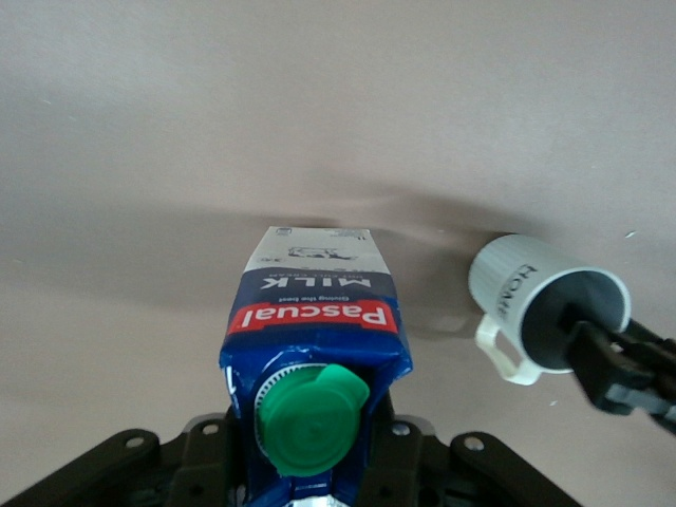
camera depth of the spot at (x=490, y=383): 0.409 meters
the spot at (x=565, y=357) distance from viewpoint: 0.278 meters
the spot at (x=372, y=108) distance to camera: 0.318 meters
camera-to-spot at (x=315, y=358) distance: 0.126 meters
